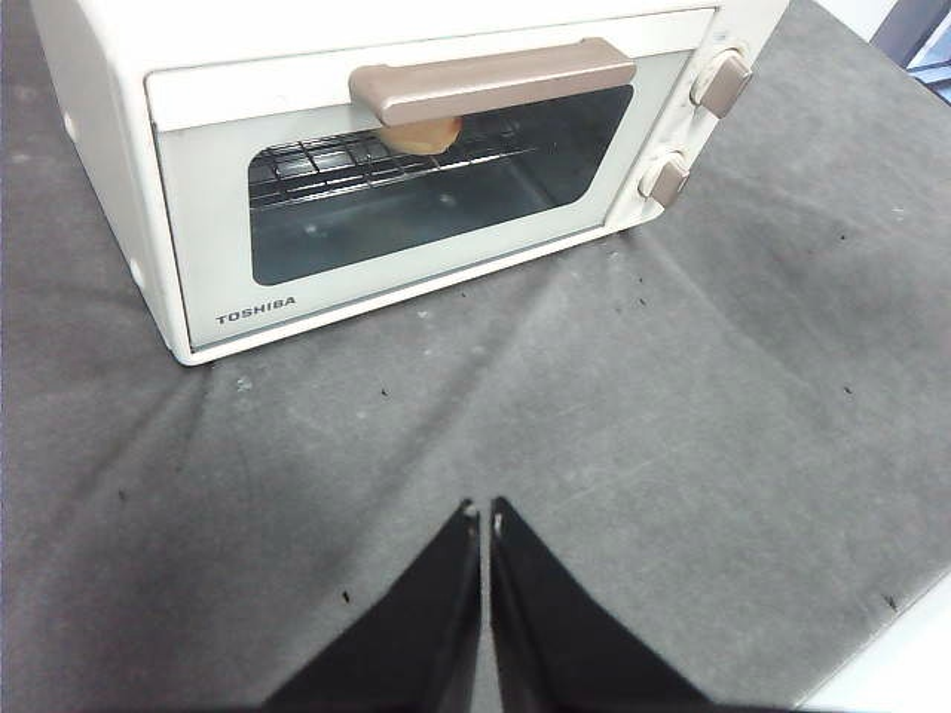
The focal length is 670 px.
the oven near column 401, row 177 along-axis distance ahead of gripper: 37.8 cm
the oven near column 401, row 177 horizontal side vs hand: left
